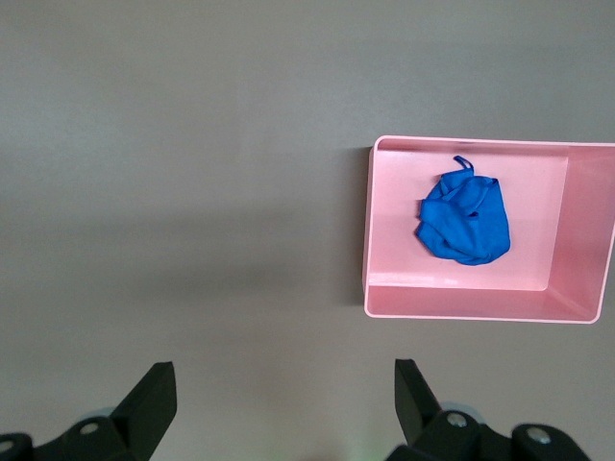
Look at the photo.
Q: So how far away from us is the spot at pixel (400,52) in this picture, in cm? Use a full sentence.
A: The estimated depth of the spot at pixel (400,52) from the camera is 53.3 centimeters.
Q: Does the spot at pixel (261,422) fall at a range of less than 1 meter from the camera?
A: Yes
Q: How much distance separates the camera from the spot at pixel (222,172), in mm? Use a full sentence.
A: The spot at pixel (222,172) is at a depth of 572 millimeters.
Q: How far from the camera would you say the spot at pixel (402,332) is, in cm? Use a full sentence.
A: The spot at pixel (402,332) lies at roughly 62.1 centimeters from the camera.
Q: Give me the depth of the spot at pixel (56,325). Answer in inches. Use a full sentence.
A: The spot at pixel (56,325) has a depth from the camera of 24.7 inches.
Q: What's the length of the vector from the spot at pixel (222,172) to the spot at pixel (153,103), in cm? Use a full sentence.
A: The vector from the spot at pixel (222,172) to the spot at pixel (153,103) has a length of 14.3 centimeters.
